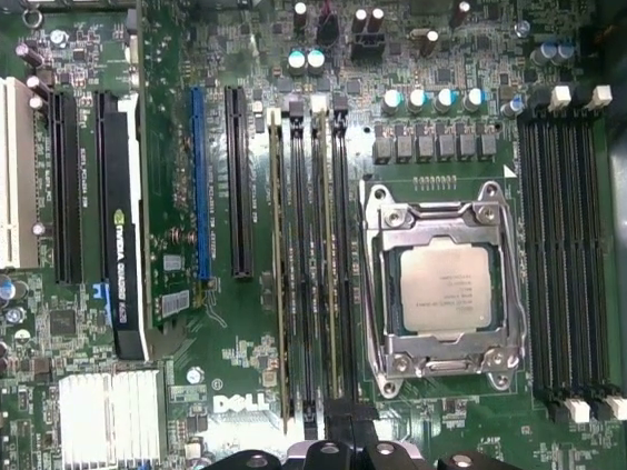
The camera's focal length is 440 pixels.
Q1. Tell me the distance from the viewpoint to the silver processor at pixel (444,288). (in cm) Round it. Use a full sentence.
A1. Seen from the camera, the silver processor at pixel (444,288) lies at a depth of 21 cm.

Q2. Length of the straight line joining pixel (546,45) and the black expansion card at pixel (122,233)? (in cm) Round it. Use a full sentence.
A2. Taking depth into account, pixel (546,45) and the black expansion card at pixel (122,233) are 21 cm apart.

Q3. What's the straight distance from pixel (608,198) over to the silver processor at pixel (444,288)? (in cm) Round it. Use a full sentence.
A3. The silver processor at pixel (444,288) lies at a distance from pixel (608,198) of about 10 cm.

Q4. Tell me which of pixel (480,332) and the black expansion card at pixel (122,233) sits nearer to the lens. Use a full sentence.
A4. Looking at pixel (480,332) and the black expansion card at pixel (122,233), the camera sits closer to the black expansion card at pixel (122,233).

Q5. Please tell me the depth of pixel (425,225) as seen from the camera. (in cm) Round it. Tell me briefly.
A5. Pixel (425,225) is at a depth of 21 cm.

